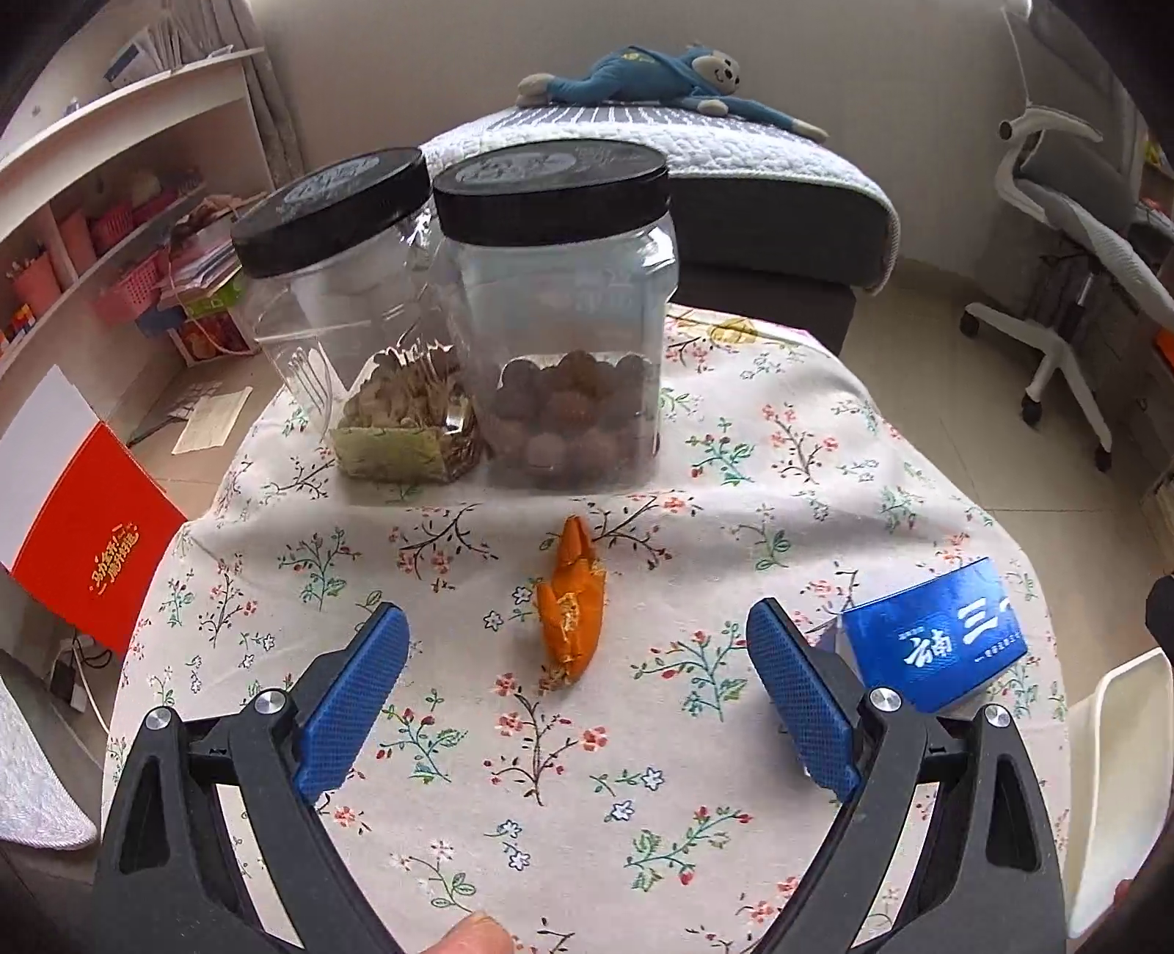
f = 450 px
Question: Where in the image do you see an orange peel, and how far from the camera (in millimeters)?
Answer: x=571, y=608, 176 mm

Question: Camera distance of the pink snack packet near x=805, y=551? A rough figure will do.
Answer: No pink snack packet in view.

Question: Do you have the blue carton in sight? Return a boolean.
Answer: True

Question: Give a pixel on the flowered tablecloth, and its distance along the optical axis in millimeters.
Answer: x=661, y=791, 147 mm

